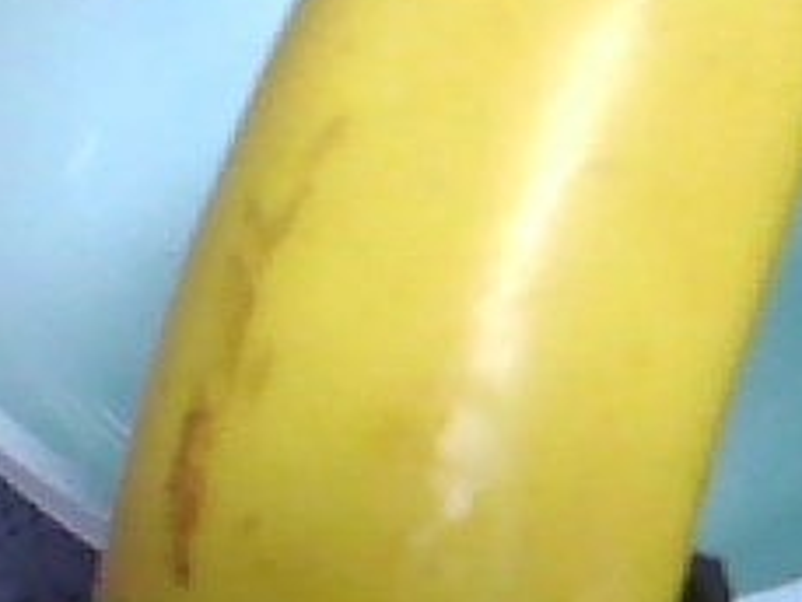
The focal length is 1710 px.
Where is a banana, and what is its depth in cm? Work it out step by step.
Position in the image: (478, 274)
Edge pixels: (160, 363), (703, 487)
Size in the image = √((703 − 160)² + (487 − 363)²) = 557 px
Real size ≈ 3.6 cm
Depth = focal length × real size / size in the image = 1710 × 3.6 / 557 = 11.1 cm
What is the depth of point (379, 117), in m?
0.10
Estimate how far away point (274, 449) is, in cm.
10.2
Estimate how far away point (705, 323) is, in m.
0.11
